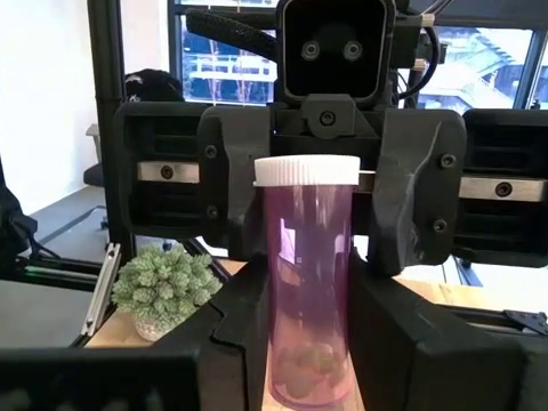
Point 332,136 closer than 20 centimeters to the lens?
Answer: Yes
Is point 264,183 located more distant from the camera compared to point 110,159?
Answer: No
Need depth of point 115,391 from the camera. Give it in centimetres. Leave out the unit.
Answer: 3.6
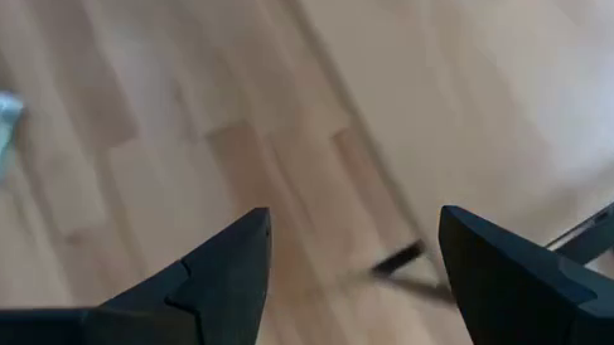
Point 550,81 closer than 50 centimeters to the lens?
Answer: Yes
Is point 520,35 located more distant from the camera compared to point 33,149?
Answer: No
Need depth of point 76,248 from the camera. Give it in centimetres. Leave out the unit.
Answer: 30.9
